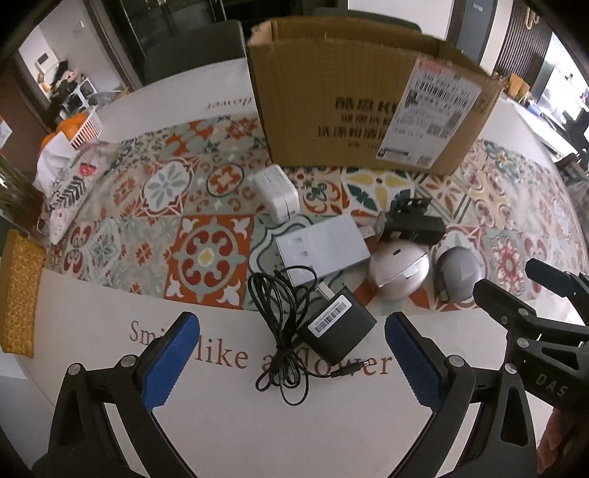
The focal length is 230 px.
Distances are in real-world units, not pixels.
Distance (pixel 333,382, pixel 320,122) - 238mm.
pixel 320,122 camera depth - 188mm.
farther object (pixel 176,333 | pixel 333,382) - Pixel 333,382.
pixel 381,204 z distance from camera - 231mm.
